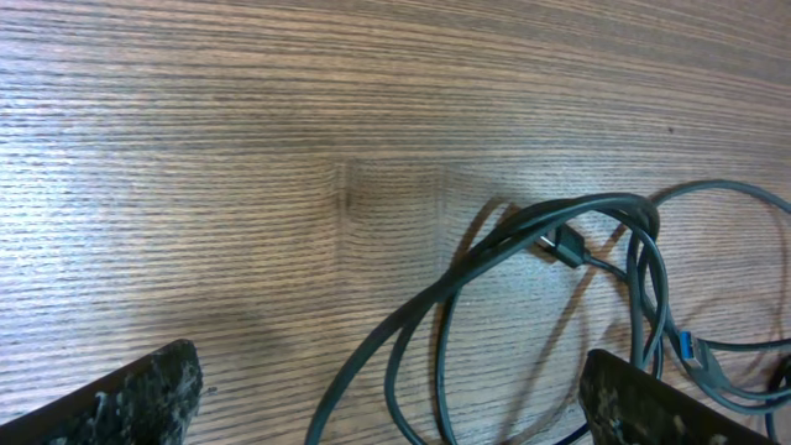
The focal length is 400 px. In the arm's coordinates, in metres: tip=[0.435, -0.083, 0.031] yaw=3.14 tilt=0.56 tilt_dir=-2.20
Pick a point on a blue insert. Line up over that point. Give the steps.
Blue insert: pixel (689, 349)
Where the gripper would land: (361, 333)
Offset right in the picture: about 0.167 m
Offset up in the picture: about -0.027 m
Picture right, in the arm's axes = (cos(yaw), sin(yaw)) = (cos(3.14), sin(3.14)) = (-1.000, 0.002)
Picture up, in the arm's axes = (-sin(yaw), cos(yaw)) = (-0.002, -1.000)
Move = offset right * picture right + offset up * picture up = 0.167 * (-1.000, 0.002) + (-0.027) * (-0.002, -1.000) = (-0.167, 0.027) m
New position = tip + move = (0.435, -0.083) + (-0.167, 0.027) = (0.268, -0.056) m
Length of the move = sqrt((-0.167)^2 + 0.027^2) = 0.169 m
Lined up before moving (within 0.02 m)? 0.169 >= 0.02, so no
